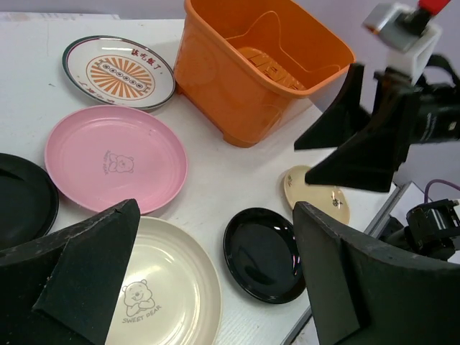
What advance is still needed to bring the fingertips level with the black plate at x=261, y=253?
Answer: Around 0.101 m to go.
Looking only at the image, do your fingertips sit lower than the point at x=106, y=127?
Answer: Yes.
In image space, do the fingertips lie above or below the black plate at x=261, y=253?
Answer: In the photo, the fingertips are above the black plate at x=261, y=253.
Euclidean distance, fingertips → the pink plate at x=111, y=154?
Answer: Distance is 0.333 m.
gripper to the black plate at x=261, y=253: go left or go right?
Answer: Easy: right.
